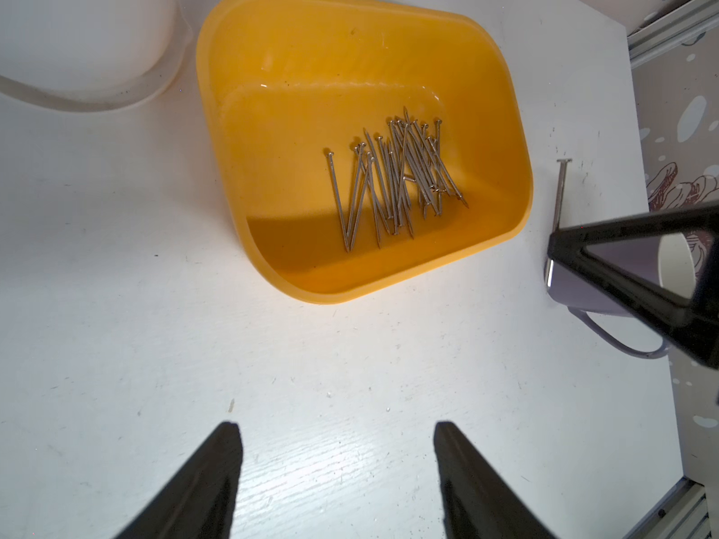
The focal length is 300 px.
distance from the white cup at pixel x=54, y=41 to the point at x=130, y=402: 16.6 cm.
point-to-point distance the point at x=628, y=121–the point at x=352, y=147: 53.4 cm.
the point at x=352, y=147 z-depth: 25.1 cm.
